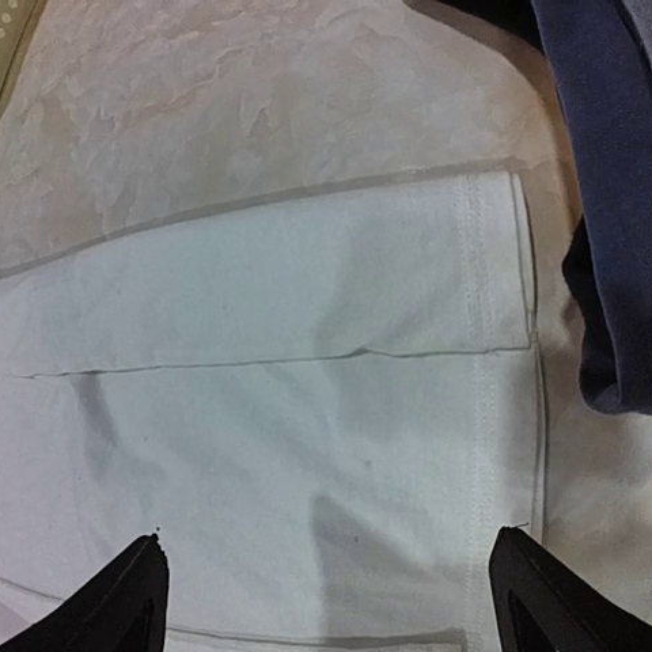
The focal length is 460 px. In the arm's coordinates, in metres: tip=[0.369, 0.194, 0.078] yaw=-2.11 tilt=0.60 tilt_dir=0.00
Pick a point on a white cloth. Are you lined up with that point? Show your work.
White cloth: pixel (290, 387)
Where the gripper would land if lowered vertically: (392, 485)
Offset right in the picture ≈ -0.039 m
Offset up in the picture ≈ 0.036 m
Picture right, in the arm's axes = (cos(yaw), sin(yaw)) = (cos(-2.11), sin(-2.11)) = (-0.513, -0.858)
Picture up, in the arm's axes = (-sin(yaw), cos(yaw)) = (0.858, -0.513)
Move = offset right × picture right + offset up × picture up = -0.039 × (-0.513, -0.858) + 0.036 × (0.858, -0.513) = (0.051, 0.015) m
Target = tip + move = (0.369, 0.194) + (0.051, 0.015) = (0.420, 0.209) m
Length of the move = √(0.051² + 0.015²) = 0.053 m
Lined up (within 0.02 m)? 0.053 ≥ 0.02, so no
